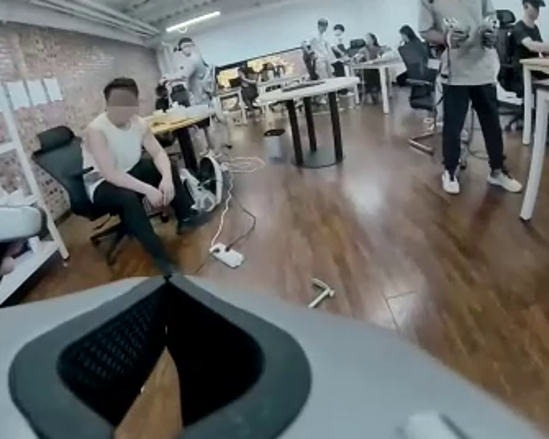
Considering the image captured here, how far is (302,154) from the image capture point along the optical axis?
2.52 m

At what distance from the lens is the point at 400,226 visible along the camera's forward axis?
152.9 centimetres

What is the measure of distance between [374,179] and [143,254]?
182.1 cm

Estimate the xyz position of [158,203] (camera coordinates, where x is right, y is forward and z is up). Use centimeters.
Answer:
(-66.2, 135.5, 7.2)

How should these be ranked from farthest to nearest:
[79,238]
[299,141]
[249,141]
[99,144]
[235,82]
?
1. [235,82]
2. [249,141]
3. [299,141]
4. [79,238]
5. [99,144]

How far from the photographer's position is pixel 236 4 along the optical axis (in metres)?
3.94

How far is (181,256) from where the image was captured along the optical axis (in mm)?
1530

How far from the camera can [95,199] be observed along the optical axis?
124.5 centimetres

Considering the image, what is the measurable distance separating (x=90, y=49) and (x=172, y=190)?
316.6 centimetres

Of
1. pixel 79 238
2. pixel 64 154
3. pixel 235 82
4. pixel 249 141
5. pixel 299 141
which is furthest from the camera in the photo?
pixel 235 82

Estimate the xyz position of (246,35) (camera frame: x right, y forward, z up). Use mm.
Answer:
(-314, 4332, 3720)

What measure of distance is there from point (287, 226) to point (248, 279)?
1.617 ft

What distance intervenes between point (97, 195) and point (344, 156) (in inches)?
88.12

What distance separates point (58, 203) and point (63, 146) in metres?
1.01

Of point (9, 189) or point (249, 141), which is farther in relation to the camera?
point (249, 141)

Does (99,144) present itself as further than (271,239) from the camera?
No

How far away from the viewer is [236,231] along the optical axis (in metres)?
1.73

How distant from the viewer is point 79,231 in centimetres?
186.2

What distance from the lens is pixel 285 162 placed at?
2.67 metres

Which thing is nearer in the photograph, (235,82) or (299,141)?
(299,141)

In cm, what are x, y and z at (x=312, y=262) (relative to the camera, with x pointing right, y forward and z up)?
(19.8, 140.1, -22.5)

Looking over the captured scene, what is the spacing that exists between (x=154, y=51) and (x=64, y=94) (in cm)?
342.3

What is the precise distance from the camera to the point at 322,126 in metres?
3.53
